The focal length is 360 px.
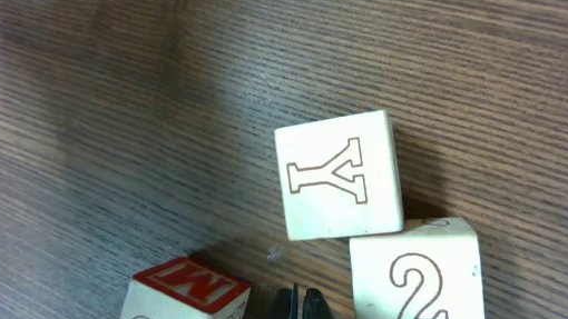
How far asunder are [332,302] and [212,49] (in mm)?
100

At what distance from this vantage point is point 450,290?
81mm

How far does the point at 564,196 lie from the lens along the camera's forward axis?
0.099 meters

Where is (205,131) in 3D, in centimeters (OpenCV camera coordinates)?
(-2.9, -1.0, 13.6)

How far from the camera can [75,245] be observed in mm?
154

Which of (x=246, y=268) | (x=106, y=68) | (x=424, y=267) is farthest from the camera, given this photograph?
(x=106, y=68)

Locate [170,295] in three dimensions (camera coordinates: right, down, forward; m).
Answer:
(-0.033, 0.040, 0.106)

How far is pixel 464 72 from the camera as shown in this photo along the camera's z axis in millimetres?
108

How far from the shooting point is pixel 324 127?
9.1 cm

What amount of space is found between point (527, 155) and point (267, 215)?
84 mm

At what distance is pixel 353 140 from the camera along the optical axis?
3.51 inches

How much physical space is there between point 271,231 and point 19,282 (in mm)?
124

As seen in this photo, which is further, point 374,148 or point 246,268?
point 246,268

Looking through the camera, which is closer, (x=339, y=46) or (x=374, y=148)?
(x=374, y=148)

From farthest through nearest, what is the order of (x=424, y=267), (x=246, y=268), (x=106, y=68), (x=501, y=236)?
(x=106, y=68), (x=246, y=268), (x=501, y=236), (x=424, y=267)

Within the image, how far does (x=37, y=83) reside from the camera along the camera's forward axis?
0.163 metres

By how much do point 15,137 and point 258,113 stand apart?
0.118 m

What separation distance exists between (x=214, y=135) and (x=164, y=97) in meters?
0.026

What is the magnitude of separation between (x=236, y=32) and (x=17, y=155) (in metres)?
0.116

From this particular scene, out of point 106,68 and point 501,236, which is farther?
point 106,68

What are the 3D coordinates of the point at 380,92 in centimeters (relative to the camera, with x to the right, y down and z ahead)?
(3.1, -2.1, 11.6)

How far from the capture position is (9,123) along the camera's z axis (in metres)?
0.168

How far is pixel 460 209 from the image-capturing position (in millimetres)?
108
